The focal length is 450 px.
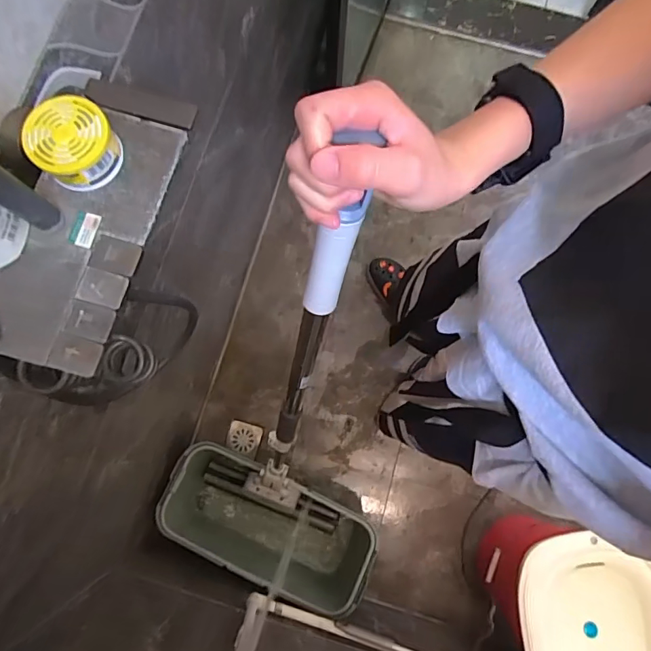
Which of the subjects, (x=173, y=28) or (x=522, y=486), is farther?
(x=173, y=28)

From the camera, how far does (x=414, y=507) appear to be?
1.358 metres

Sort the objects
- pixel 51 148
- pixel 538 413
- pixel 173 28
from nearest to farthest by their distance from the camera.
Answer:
pixel 538 413, pixel 51 148, pixel 173 28

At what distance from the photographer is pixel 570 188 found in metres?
0.391

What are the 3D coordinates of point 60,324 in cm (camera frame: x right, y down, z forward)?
(-22.1, -0.1, 37.7)

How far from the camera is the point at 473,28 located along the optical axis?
168.6 cm

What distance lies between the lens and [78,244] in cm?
39.2

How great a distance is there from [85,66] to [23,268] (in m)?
0.257

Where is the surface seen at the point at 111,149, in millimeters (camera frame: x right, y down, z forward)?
(-187, -153, 394)

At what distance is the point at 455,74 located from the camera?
163.7cm

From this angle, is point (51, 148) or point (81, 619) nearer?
point (51, 148)

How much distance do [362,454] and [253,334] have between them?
1.619 feet

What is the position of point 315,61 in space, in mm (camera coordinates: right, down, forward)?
(-26, -695, 1189)

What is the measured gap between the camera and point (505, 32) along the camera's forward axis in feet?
5.622

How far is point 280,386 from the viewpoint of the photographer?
1.405 metres

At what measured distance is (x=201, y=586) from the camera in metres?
1.041

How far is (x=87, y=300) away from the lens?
38.2 cm

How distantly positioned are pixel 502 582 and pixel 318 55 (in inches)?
55.27

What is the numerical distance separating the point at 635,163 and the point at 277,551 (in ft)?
4.106

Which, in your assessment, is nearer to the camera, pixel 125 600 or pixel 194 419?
pixel 125 600

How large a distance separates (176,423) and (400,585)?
0.791 meters

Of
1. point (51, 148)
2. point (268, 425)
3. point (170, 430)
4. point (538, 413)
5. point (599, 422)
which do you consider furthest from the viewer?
point (268, 425)
